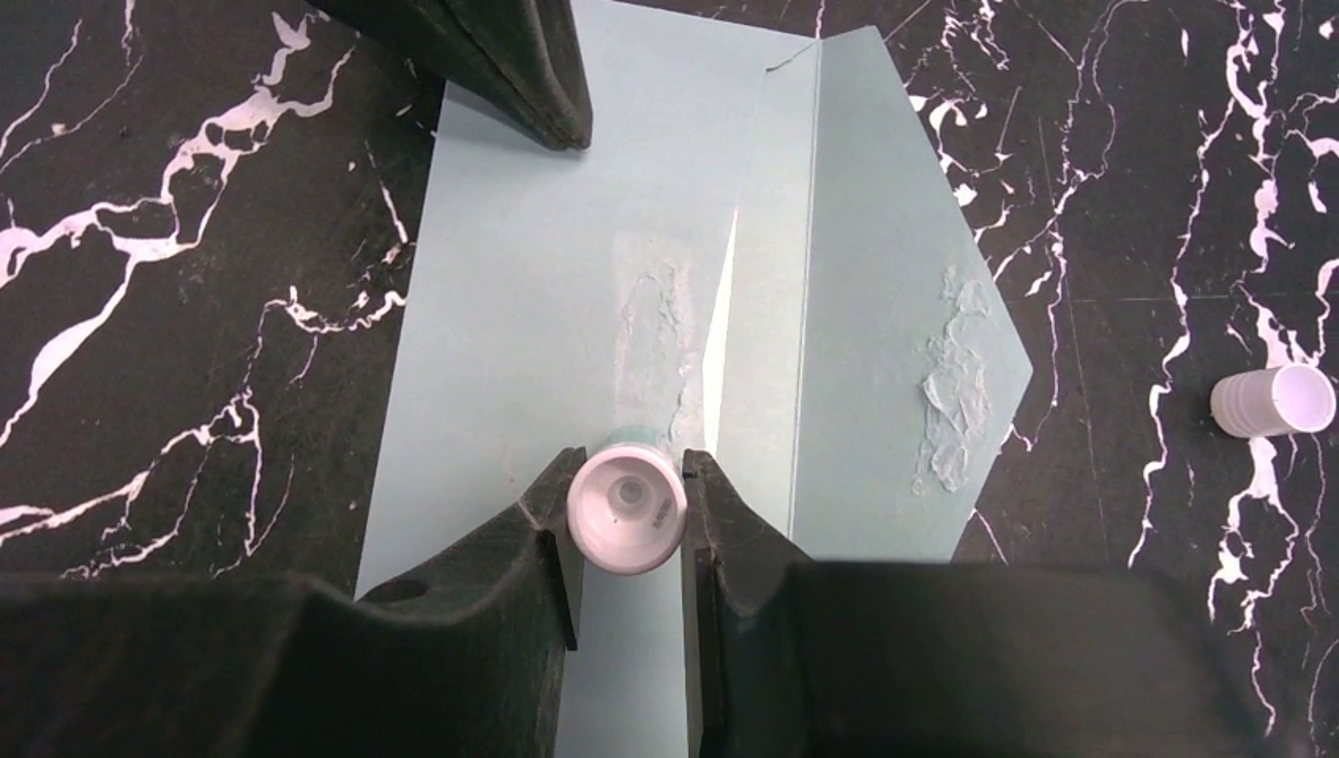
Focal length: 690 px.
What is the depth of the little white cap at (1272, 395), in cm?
20.3
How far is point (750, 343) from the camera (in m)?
0.193
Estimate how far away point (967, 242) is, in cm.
20.8
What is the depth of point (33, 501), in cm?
16.4
